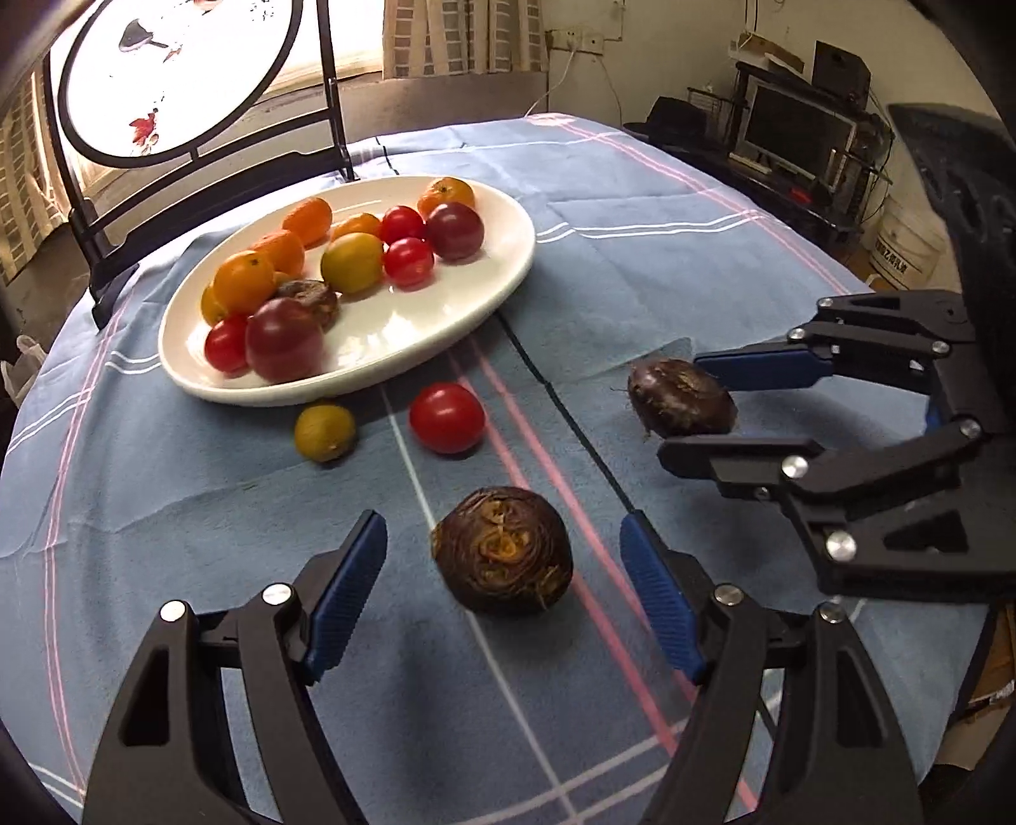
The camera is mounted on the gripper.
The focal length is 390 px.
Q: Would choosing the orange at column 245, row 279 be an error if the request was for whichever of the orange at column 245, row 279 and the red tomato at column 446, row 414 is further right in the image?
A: yes
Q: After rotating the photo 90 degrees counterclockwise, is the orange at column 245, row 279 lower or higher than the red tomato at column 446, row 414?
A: lower
